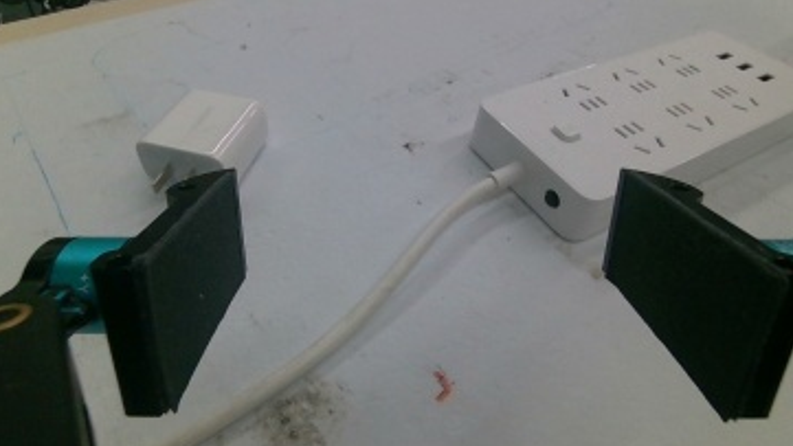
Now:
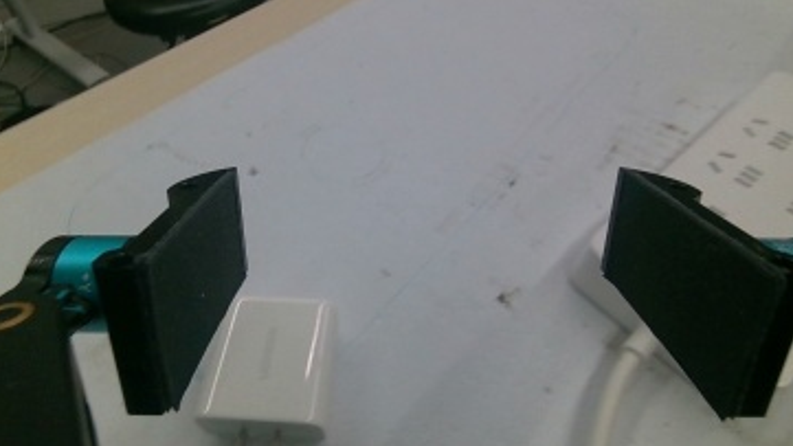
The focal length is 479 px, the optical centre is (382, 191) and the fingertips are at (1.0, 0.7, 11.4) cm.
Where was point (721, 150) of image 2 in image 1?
[629, 68]
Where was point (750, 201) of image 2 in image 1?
[635, 100]
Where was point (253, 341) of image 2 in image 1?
[193, 111]
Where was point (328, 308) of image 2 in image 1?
[258, 106]
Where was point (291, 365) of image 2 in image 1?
[217, 124]
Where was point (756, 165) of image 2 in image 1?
[655, 81]
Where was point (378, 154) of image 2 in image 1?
[346, 50]
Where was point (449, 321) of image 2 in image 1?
[358, 152]
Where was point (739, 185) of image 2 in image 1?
[632, 90]
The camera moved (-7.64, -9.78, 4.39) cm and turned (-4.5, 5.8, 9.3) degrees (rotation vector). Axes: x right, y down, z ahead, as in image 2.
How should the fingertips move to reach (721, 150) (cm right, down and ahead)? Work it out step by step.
Match in image 1: (629, 68)
Lens distortion: small
Without the rotation = (629, 68) rotated by (4.5, -5.8, -9.3) degrees = (551, -1)
Shift in x = 551 - 721 = -170 px
Pixels from centre = 551 - 382 = 169 px
Depth = (focal length × move right - pixels from centre × move ahead) / shift = (479 × (-7.64) - 169 × 4.39) / (-170) = (-3659.56 - 741.91) / (-170) = -4401.47 / (-170) = 25.9 cm
Right of the camera ≈ 18.6 cm
Down from the camera ≈ -2.2 cm
Offset = (right, down, depth) - fingertips = (18.6, -2.2, 25.9) - (1.0, 0.7, 11.4) = (17.6, -2.9, 14.5) cm
Between the fingers? no
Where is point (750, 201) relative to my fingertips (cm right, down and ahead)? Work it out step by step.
Match in image 1: (635, 100)
Lens distortion: small
Without the rotation = (635, 100) rotated by (4.5, -5.8, -9.3) degrees = (560, 30)
Shift in x = 560 - 750 = -190 px
Pixels from centre = 560 - 382 = 178 px
Depth = (focal length × move right - pixels from centre × move ahead) / shift = (479 × (-7.64) - 178 × 4.39) / (-190) = (-3659.56 - 781.42) / (-190) = -4440.98 / (-190) = 23.4 cm
Right of the camera ≈ 18.2 cm
Down from the camera ≈ 0.5 cm
Offset = (right, down, depth) - fingertips = (18.2, 0.5, 23.4) - (1.0, 0.7, 11.4) = (17.2, -0.2, 12.0) cm
Between the fingers? no
